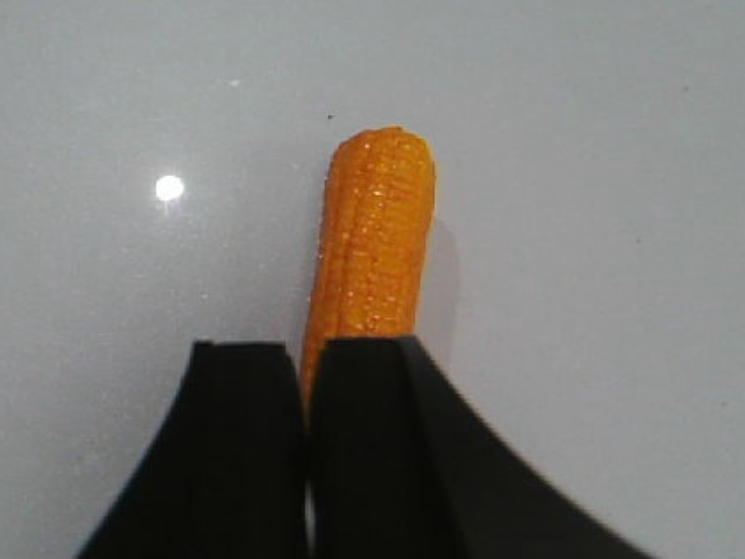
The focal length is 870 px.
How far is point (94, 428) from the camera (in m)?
0.335
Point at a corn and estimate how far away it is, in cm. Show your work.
Position in the image: (378, 235)
Opposite edges: (317, 264), (421, 278)
Size in pixels = sqrt((421 - 317)**2 + (278 - 264)**2) = 105 px
Physical size ~ 3.9 cm
Depth = focal length * physical size / size in pixels = 870 * 3.9 / 105 = 32.3 cm
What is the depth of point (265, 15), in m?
0.441
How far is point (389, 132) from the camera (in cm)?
35.1
